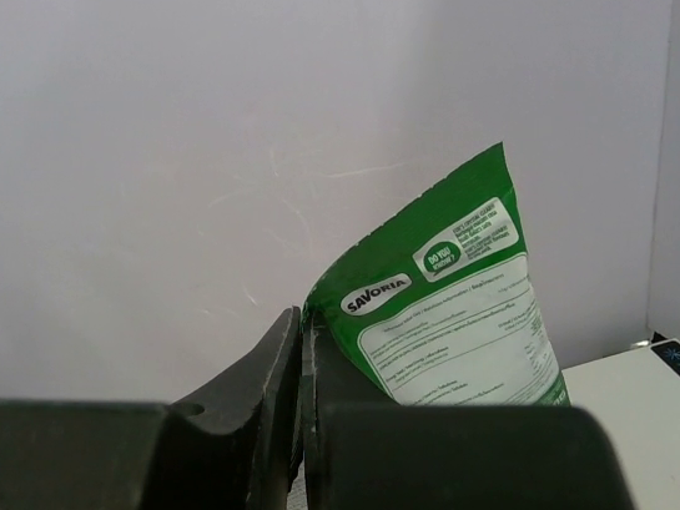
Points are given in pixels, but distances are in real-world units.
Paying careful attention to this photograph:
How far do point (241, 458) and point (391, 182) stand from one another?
507mm

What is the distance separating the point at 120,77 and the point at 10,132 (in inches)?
4.88

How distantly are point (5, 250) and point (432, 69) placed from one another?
49.2 centimetres

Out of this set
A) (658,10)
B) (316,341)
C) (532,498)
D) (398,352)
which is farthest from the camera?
(658,10)

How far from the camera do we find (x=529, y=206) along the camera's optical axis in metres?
0.57

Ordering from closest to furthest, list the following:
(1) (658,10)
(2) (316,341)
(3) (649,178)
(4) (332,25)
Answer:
(2) (316,341) < (4) (332,25) < (1) (658,10) < (3) (649,178)

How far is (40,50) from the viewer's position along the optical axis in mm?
436

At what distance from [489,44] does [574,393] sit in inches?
16.66

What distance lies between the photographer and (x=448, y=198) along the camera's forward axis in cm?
13.8

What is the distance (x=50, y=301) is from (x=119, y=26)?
0.32 meters

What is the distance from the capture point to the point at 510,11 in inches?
18.63

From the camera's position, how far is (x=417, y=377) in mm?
160

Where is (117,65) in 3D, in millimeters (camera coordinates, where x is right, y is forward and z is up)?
(-208, 451, 177)

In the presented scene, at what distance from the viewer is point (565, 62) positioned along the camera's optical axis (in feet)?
1.65

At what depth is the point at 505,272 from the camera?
0.15 m

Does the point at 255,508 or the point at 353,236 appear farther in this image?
the point at 353,236

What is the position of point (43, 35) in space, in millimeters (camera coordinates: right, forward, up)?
(-267, 431, 197)

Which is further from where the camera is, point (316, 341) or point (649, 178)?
point (649, 178)

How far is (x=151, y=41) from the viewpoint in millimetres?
445

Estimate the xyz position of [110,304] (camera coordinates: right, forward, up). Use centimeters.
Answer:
(-27.3, 56.7, -5.9)

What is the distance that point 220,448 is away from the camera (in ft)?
0.14

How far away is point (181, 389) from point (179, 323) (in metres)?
0.11

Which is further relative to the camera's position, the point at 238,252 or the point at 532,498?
the point at 238,252
